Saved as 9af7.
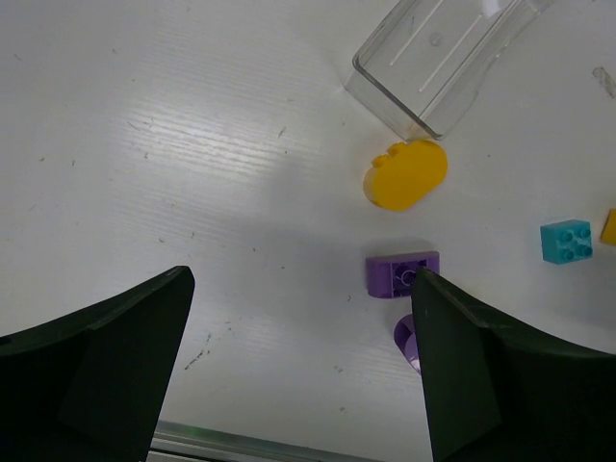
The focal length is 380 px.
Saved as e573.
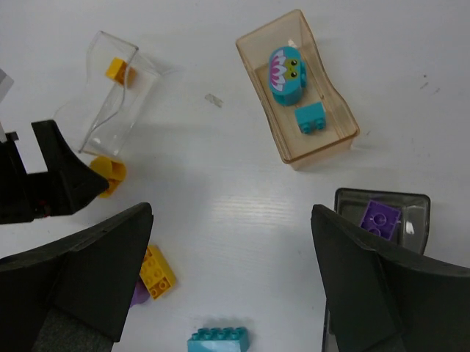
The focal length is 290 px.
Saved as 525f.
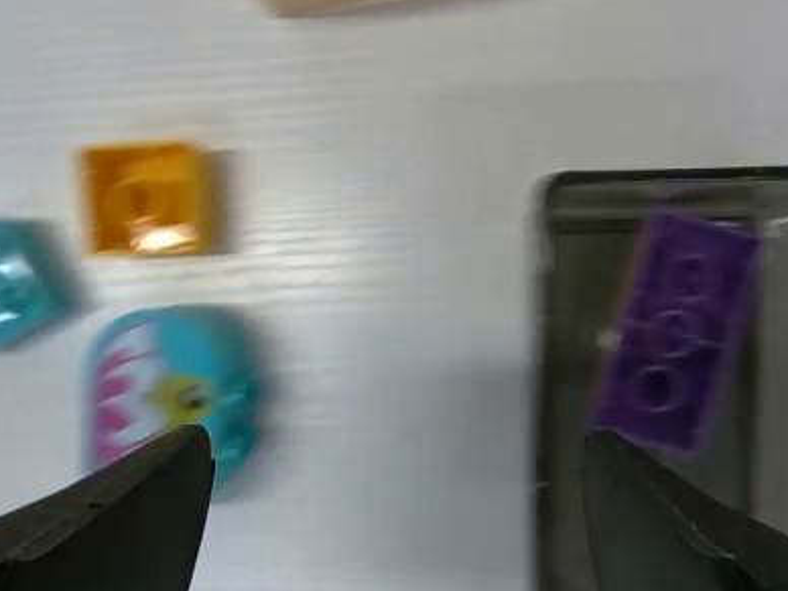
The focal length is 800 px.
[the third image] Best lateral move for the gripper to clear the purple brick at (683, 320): left.
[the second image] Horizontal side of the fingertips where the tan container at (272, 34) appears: right
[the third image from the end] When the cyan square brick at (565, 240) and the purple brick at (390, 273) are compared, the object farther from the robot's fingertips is the cyan square brick.
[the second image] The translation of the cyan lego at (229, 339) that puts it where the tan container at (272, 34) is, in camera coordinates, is 5 cm right, 35 cm up and 3 cm forward.
